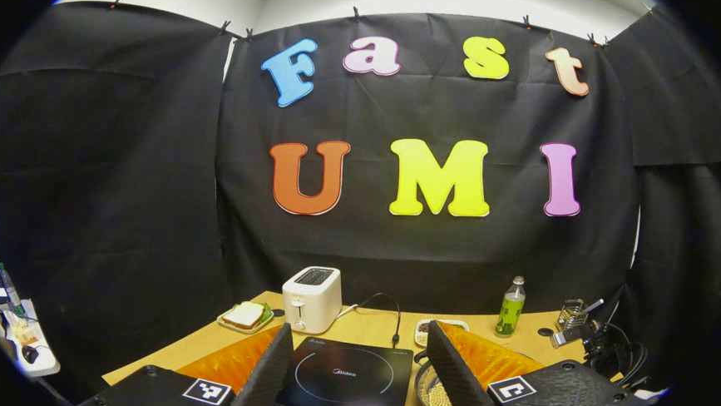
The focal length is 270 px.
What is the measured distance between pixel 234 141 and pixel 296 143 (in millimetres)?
301

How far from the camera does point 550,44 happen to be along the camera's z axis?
2.428 feet

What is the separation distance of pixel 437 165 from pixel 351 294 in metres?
0.604

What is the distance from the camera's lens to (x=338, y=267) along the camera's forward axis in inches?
36.81

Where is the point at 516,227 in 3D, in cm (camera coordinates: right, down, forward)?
(54.2, 9.2, 81.1)

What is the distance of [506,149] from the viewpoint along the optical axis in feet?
2.716

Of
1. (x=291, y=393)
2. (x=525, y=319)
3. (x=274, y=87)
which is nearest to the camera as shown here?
(x=291, y=393)

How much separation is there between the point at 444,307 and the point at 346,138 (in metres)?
0.782

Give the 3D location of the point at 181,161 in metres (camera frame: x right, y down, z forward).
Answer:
(-0.687, -0.187, 0.847)

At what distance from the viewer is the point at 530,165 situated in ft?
2.632

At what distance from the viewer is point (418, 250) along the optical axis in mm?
882

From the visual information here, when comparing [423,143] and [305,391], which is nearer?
[305,391]

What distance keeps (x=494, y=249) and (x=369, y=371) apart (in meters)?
0.632

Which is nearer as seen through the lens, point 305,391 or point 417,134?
point 305,391

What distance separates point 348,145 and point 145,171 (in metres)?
0.761

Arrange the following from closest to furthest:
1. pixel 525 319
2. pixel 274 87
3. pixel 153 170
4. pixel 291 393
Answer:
pixel 291 393 → pixel 525 319 → pixel 153 170 → pixel 274 87

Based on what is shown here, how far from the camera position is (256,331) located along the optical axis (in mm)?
625

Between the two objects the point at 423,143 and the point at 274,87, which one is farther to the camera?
the point at 274,87

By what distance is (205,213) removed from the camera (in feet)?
3.089

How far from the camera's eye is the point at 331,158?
0.947 m

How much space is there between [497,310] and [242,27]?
6.444 ft

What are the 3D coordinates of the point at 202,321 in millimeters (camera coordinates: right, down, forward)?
(-656, 546, 853)

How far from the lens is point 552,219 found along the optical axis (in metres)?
0.776
